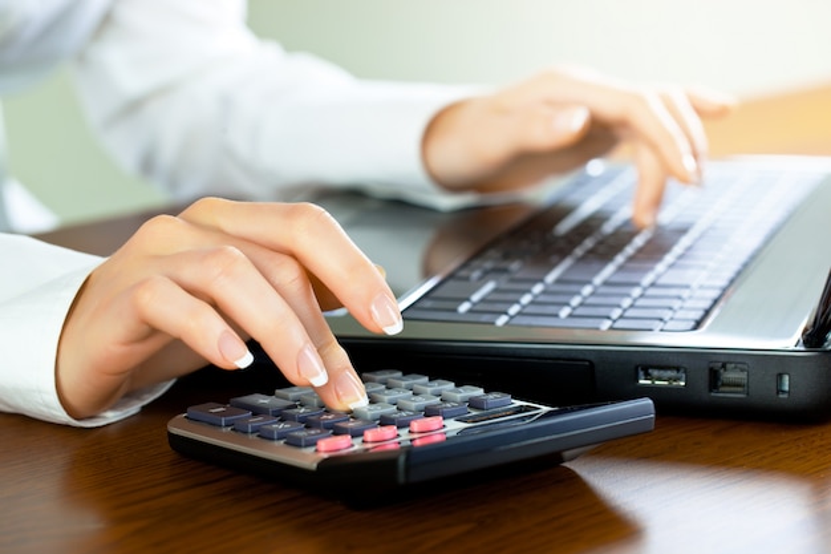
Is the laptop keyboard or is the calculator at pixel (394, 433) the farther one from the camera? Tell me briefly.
The laptop keyboard, I'd say.
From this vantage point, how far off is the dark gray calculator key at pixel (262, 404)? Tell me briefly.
Looks like 716 mm.
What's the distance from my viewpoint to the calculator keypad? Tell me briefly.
It's roughly 684 mm from the lens.
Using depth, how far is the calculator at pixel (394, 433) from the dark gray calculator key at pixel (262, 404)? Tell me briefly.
My estimate is 70 mm.
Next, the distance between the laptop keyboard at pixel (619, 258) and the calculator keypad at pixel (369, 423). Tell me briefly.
Estimated: 267 mm.
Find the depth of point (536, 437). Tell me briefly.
Estimated at 653 mm.
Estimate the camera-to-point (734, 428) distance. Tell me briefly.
About 730 mm from the camera.
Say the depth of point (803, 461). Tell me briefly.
Point (803, 461) sits about 693 mm away.
